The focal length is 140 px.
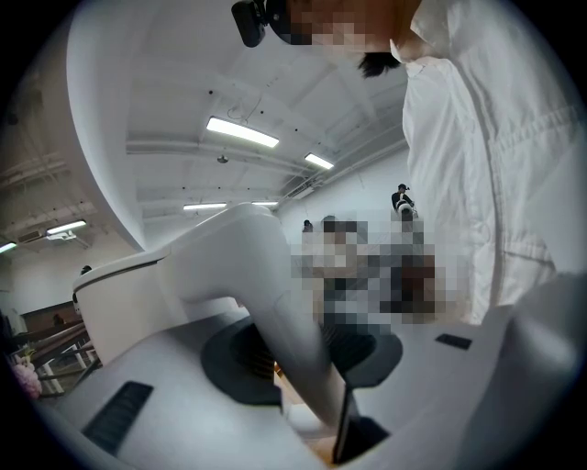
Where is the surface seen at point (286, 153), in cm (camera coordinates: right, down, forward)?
(-25.6, -235.9, 372.7)

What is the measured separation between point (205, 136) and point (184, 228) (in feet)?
10.437

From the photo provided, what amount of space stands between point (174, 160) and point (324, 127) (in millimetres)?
3644

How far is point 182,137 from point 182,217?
2.980 m

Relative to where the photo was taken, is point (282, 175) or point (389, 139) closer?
point (389, 139)

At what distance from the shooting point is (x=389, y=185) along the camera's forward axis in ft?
11.580

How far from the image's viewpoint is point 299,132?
3.039 metres

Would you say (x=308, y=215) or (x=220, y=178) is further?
(x=308, y=215)

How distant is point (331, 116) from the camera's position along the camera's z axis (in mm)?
2729

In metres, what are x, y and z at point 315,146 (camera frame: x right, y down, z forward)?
(0.632, -2.688, 3.808)

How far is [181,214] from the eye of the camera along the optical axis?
380.9 cm

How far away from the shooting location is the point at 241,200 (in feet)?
16.530

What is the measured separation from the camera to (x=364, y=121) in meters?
3.135

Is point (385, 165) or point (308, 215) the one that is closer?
point (385, 165)

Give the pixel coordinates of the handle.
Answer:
(274, 302)

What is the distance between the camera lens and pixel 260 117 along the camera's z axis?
2.235m

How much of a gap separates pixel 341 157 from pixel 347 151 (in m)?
0.501

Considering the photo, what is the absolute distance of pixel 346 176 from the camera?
4.429m
